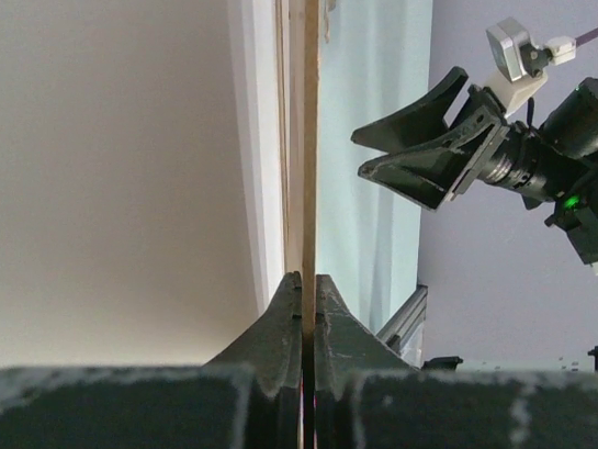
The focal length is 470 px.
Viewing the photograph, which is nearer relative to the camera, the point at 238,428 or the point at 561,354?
the point at 238,428

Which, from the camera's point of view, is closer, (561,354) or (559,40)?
(559,40)

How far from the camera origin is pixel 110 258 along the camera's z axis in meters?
0.298

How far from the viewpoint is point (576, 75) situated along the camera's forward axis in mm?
803

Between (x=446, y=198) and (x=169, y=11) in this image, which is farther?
(x=446, y=198)

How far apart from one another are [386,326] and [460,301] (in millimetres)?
275

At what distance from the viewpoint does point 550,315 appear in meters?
0.931

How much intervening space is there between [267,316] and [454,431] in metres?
0.075

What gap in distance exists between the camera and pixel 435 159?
410mm

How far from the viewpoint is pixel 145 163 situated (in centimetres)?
31.3

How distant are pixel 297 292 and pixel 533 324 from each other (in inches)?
38.60

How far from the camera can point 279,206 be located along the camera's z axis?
1.534ft

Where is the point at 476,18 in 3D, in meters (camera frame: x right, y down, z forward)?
(0.330, -0.382, 0.857)

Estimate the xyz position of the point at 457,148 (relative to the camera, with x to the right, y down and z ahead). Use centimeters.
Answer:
(13.6, -6.5, 40.1)

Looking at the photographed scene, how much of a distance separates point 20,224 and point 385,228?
590 mm

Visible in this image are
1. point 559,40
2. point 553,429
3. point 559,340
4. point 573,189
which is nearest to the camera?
point 553,429

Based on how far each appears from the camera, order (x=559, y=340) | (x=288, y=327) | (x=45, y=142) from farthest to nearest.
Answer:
(x=559, y=340)
(x=45, y=142)
(x=288, y=327)

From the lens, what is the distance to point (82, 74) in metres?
0.266

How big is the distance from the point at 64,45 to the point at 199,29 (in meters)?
0.110

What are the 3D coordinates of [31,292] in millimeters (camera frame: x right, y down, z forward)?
(-143, 36, 256)

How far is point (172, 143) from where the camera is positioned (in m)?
0.332

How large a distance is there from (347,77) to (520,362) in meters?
0.754

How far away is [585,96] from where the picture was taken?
1.303 feet
